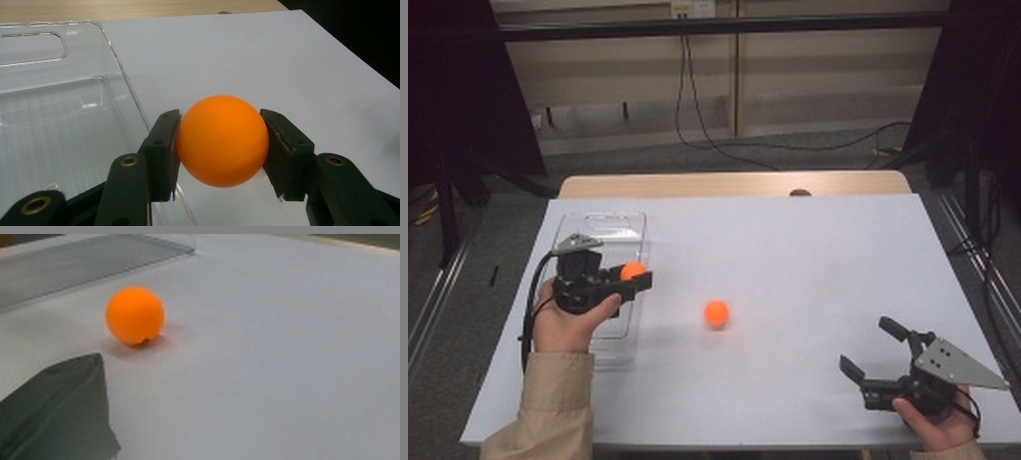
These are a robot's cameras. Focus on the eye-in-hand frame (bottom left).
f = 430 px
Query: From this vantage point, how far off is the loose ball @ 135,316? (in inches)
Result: Roughly 11.6 inches
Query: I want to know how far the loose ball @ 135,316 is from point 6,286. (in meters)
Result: Roughly 0.152 meters
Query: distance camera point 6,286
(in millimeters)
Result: Roughly 386 millimeters
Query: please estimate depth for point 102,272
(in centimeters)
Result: Roughly 44.0 centimeters
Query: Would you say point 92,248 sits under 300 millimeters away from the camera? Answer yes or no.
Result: No
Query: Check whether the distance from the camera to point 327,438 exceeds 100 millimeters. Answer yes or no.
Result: Yes
